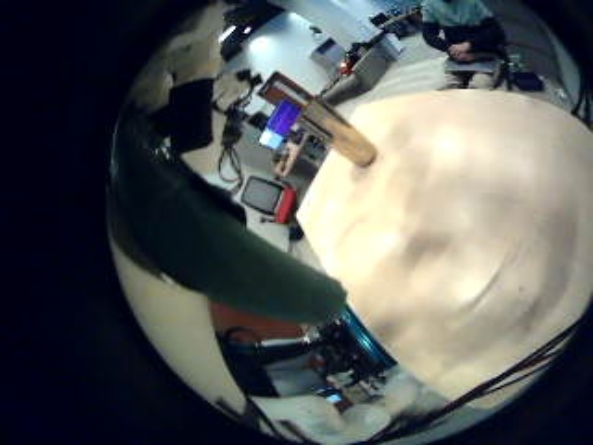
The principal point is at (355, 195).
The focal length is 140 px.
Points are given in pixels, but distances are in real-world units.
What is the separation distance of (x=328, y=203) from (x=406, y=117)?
45.7 centimetres

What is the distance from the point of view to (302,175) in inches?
99.01

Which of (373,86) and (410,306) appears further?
(373,86)

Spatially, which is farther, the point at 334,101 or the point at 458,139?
the point at 334,101

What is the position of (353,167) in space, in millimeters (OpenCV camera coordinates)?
(-12, -113, 556)

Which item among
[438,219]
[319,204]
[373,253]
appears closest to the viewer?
[438,219]

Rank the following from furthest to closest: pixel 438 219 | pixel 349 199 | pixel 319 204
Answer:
pixel 319 204, pixel 349 199, pixel 438 219

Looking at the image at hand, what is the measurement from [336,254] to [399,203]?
268 mm

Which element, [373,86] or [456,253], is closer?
[456,253]

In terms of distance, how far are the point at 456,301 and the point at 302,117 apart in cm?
55.1

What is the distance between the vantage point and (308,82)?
3.182 meters

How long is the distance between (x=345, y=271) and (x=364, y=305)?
4.51 inches

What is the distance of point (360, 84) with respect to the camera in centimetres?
238.3

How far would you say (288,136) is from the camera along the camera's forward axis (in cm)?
184.7

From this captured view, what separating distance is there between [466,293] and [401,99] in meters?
0.691

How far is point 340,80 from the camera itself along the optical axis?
2981 mm

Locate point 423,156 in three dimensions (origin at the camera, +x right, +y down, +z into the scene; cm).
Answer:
(18.7, -10.8, 35.4)

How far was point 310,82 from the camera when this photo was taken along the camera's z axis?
3.201 m

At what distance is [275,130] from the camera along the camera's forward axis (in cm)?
166.6

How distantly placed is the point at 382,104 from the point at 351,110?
2415mm

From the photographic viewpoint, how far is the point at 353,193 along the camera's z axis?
0.498 meters

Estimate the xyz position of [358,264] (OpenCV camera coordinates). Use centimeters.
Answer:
(0.8, 19.5, 37.2)

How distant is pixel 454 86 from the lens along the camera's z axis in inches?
22.07
